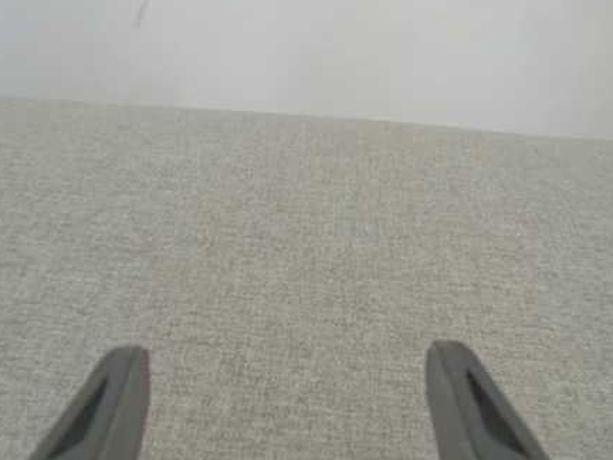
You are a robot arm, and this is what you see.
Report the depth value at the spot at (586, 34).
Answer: 47.4 cm.
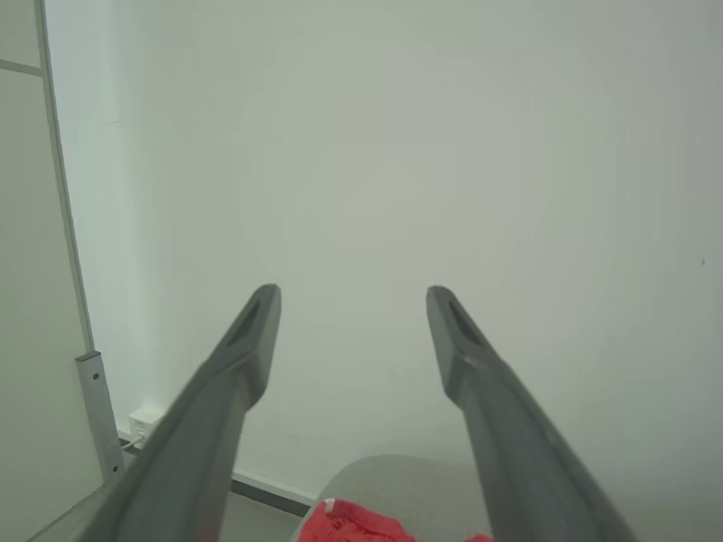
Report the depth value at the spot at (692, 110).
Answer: 41.4 cm.
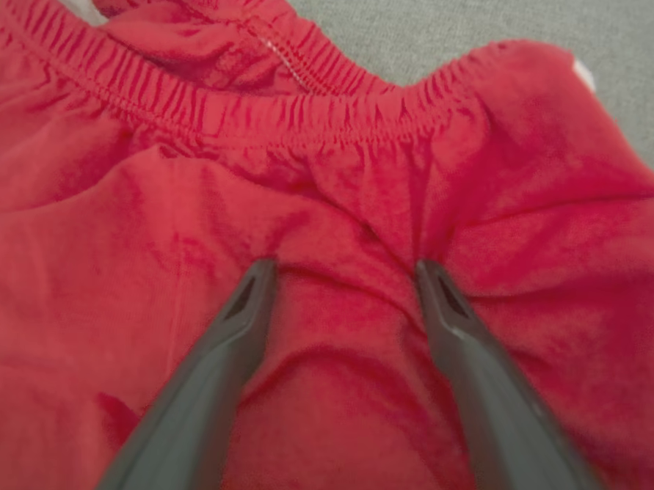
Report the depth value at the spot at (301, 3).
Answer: 14.1 cm.
